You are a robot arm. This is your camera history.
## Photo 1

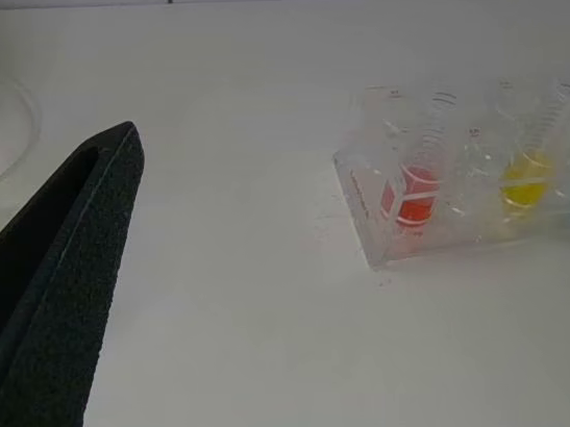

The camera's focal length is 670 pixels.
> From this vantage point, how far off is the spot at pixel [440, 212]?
39.4 centimetres.
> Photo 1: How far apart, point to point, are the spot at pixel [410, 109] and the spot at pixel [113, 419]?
22.7 centimetres.
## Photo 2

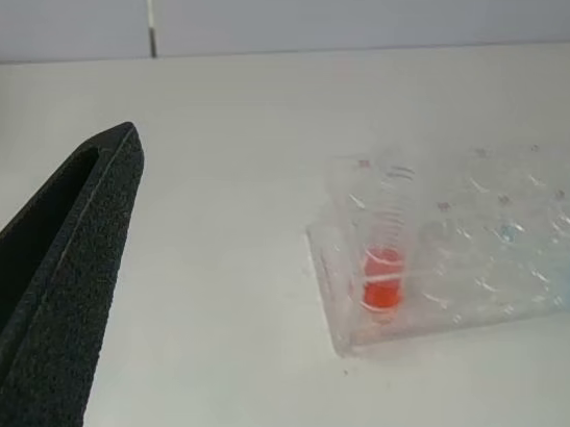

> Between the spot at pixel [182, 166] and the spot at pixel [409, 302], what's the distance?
18.0 centimetres.
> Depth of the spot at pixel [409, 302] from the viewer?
40.2 centimetres.
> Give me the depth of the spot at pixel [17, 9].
47.0 centimetres.
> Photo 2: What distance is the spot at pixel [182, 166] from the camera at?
46.8 centimetres.
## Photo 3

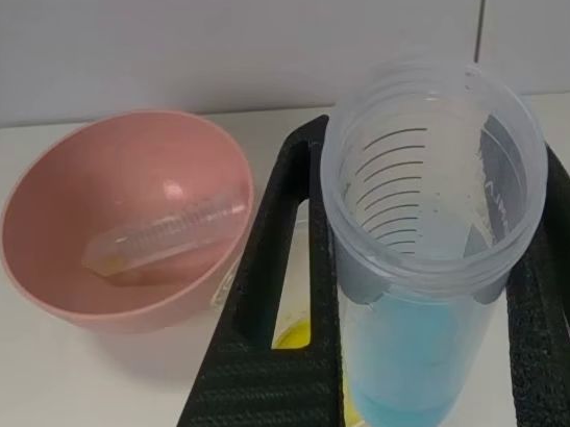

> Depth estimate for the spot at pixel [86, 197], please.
46.5 centimetres.
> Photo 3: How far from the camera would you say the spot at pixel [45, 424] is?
42.7 centimetres.
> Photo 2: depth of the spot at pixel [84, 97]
49.6 centimetres.
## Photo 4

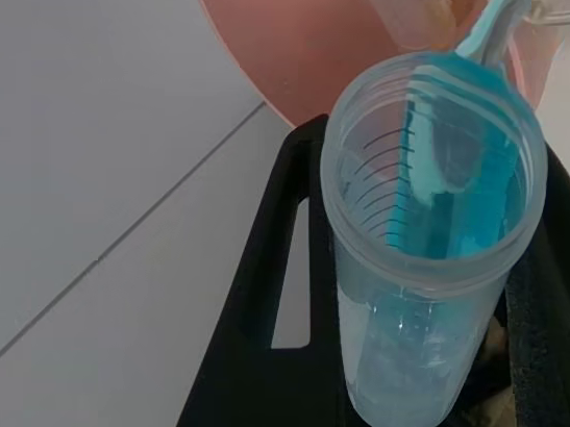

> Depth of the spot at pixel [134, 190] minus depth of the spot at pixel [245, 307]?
31.1 centimetres.
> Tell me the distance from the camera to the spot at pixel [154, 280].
45.6 centimetres.
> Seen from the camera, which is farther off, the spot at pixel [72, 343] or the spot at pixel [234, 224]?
The spot at pixel [234, 224].
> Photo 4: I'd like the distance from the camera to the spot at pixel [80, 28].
31.8 centimetres.
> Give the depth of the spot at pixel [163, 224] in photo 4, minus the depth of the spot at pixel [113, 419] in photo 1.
9.0 centimetres.
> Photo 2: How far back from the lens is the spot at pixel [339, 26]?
52.6 centimetres.
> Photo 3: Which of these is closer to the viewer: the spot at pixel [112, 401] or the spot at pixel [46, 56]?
The spot at pixel [112, 401].
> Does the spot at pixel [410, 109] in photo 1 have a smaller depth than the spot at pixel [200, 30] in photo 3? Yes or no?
Yes.
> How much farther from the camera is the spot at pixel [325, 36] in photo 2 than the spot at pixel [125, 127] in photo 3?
7.7 centimetres.
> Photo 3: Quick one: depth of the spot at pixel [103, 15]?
46.0 centimetres.
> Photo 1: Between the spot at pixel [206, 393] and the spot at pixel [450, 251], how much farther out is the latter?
6.2 centimetres.
